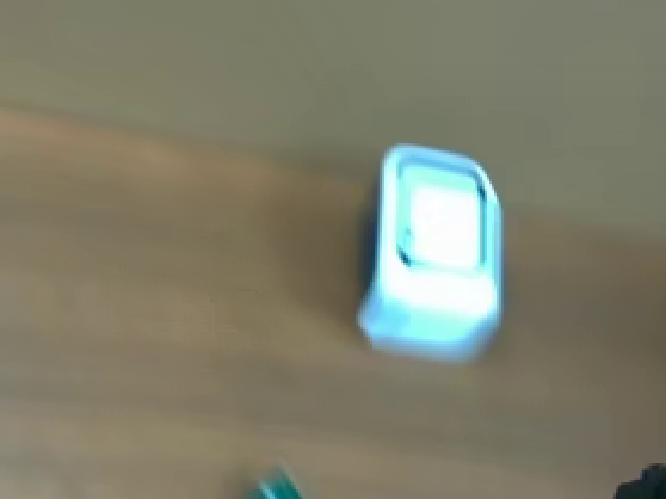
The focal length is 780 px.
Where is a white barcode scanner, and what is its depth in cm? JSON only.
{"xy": [430, 313], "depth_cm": 54.0}
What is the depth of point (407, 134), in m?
0.62
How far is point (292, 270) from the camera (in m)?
0.59
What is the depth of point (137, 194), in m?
0.60
